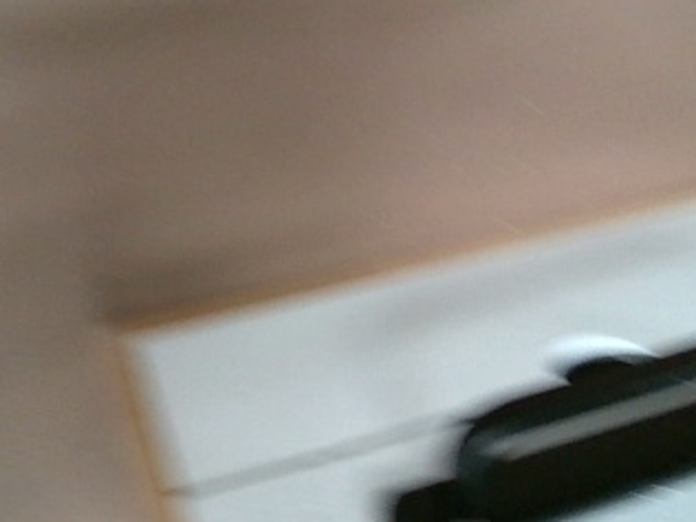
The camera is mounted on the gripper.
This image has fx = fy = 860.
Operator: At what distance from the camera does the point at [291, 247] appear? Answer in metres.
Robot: ~0.384m
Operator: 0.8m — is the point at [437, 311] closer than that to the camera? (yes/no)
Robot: Yes
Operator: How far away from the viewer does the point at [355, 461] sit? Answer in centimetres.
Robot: ~28.6cm
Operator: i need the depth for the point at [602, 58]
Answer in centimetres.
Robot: ~40.5cm
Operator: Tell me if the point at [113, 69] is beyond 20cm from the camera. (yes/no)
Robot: Yes
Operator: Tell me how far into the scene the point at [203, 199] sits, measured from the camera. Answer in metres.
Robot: ~0.357m
